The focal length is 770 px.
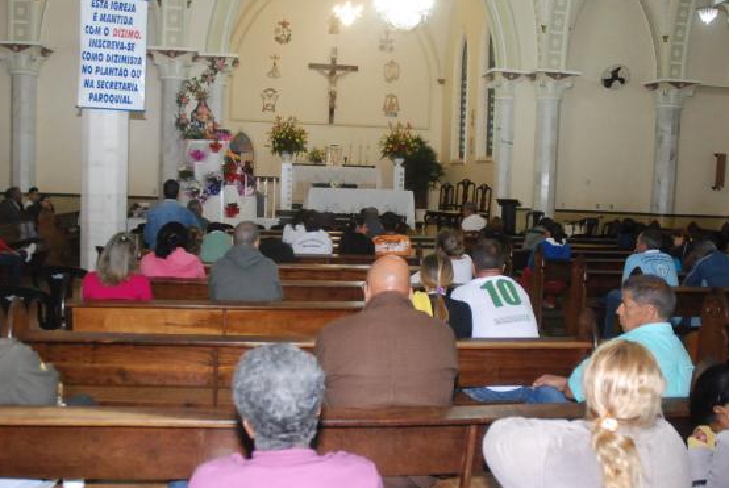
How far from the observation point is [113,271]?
507cm

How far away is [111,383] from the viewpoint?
4.00 metres

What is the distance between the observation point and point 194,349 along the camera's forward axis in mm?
3939

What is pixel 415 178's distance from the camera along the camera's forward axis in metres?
23.1

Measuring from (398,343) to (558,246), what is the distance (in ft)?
22.2

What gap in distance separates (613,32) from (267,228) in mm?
10394

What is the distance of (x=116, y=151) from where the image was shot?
8.86 m

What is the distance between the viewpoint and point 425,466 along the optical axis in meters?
2.88

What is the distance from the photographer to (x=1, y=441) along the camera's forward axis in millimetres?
2635

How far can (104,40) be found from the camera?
7755 mm

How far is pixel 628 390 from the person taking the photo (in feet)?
7.05

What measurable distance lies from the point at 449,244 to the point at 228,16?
11749 millimetres

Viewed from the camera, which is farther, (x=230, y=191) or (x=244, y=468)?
(x=230, y=191)

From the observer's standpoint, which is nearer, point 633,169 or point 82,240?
point 82,240

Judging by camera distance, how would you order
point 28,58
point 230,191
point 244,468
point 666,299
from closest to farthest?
point 244,468
point 666,299
point 230,191
point 28,58

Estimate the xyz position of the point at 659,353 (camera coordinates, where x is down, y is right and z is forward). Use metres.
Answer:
(0.49, 1.32, 3.52)

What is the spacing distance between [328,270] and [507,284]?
285 centimetres

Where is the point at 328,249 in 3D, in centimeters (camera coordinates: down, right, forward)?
(6, -42, 896)

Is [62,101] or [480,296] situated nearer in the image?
[480,296]

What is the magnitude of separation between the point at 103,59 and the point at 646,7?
14.8 m

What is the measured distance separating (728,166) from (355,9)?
9.99m

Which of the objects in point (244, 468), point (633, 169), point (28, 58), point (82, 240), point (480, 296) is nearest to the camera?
point (244, 468)

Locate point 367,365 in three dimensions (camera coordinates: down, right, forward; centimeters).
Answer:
(48, 1, 308)
